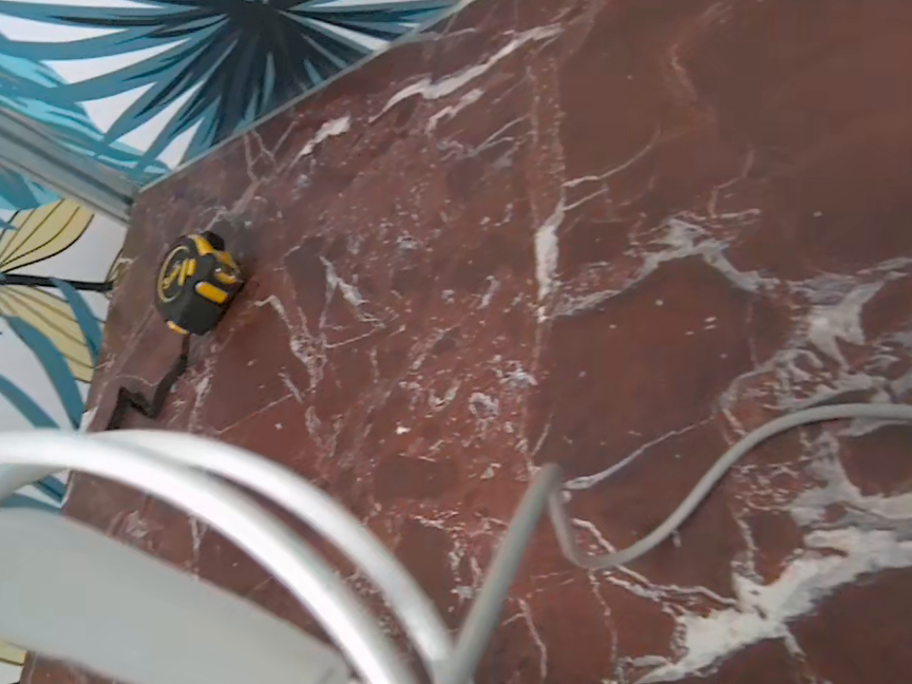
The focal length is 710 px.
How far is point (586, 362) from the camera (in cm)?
29.3
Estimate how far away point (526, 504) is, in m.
0.283
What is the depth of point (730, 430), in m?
0.247
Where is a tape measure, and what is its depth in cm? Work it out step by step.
Location: (196, 273)
Endpoints: (166, 324), (223, 242)
Apparent size = sqrt((223 - 166)**2 + (324 - 242)**2) = 100 px
Physical size ~ 6.7 cm
Depth = focal length * physical size / apparent size = 710 * 6.7 / 100 = 47.6 cm
